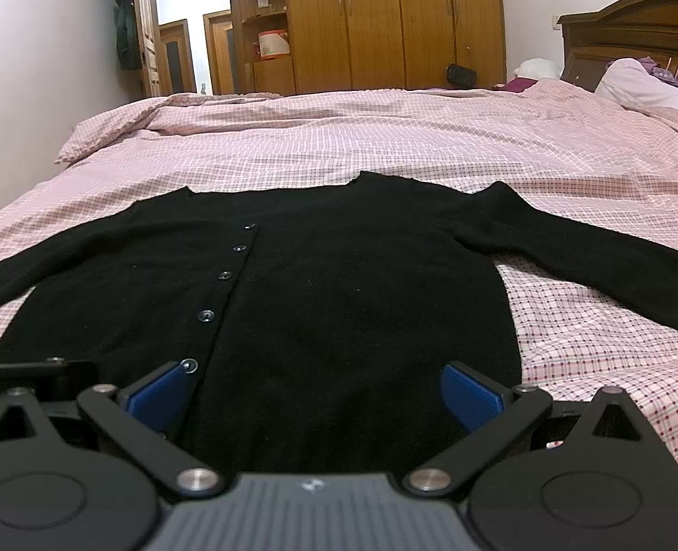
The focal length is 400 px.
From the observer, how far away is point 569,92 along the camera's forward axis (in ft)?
3.942

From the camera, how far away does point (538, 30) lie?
2078 millimetres

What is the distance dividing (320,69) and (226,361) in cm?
295.8

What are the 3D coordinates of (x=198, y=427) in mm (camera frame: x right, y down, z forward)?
(-75, 83, 195)

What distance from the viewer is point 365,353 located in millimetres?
239

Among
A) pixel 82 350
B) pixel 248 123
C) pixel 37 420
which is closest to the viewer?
pixel 37 420

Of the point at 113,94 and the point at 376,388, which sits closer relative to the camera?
the point at 376,388

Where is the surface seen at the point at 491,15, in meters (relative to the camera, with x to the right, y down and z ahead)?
(1.240, -2.049, 2.488)

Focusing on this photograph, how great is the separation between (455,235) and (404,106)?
34.40 inches

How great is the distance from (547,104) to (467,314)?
1.257 meters

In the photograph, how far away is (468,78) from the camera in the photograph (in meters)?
2.694

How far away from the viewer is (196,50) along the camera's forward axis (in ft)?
11.172

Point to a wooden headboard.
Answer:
[656, 31]

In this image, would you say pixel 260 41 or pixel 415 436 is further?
pixel 260 41

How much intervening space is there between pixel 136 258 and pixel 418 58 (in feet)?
9.695

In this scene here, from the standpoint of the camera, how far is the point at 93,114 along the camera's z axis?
2318mm

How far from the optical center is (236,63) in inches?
118.68

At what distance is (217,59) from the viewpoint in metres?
3.428
